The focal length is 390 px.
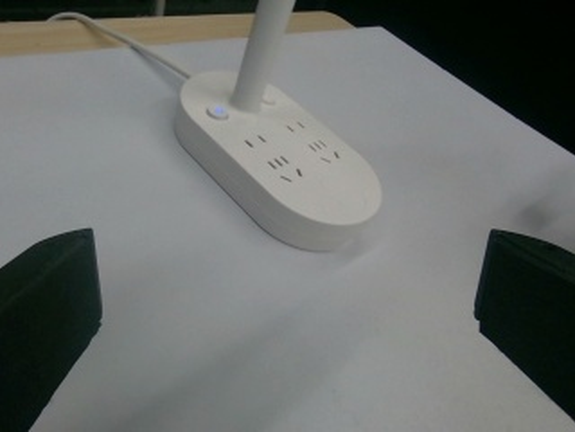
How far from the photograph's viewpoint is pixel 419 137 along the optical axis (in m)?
0.428

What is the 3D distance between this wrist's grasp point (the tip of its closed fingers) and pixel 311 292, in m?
0.137

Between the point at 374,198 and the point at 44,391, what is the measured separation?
9.45 inches

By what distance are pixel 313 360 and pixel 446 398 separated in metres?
0.081

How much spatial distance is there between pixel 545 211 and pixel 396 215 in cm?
18.9

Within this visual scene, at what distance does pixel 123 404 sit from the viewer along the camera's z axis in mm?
165

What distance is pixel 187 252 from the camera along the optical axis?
230 mm

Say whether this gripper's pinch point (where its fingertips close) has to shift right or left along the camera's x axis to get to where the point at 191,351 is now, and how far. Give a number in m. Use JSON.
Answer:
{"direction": "left", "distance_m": 0.048}

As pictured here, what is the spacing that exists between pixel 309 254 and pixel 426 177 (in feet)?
0.575

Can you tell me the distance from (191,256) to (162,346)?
0.058 meters

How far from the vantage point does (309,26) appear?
59.9cm

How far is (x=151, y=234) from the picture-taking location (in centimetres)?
22.9

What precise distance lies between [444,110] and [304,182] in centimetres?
31.6

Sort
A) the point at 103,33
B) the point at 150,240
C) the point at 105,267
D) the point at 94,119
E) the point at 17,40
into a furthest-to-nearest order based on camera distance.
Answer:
the point at 103,33, the point at 17,40, the point at 94,119, the point at 150,240, the point at 105,267

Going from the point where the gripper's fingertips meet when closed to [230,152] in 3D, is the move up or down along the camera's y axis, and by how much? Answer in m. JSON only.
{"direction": "up", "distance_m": 0.049}

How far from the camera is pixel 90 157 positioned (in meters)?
0.252

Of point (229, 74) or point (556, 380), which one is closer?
point (556, 380)

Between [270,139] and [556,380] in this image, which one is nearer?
[556,380]

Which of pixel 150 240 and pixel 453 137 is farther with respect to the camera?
pixel 453 137

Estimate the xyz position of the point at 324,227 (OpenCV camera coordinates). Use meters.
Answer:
(0.022, 0.007, 0.247)

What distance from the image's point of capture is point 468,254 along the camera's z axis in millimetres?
323

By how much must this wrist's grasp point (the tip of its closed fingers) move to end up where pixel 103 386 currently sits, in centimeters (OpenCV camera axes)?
(-8.2, 7.0, 5.4)

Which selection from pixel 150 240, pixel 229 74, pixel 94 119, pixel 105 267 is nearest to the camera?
pixel 105 267

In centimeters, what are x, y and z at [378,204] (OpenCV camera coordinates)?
(6.1, -0.8, 27.4)

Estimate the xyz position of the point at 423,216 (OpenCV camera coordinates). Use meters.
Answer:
(0.112, 0.001, 0.335)

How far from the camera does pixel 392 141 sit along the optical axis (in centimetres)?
40.3

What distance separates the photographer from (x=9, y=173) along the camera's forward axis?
0.725 feet
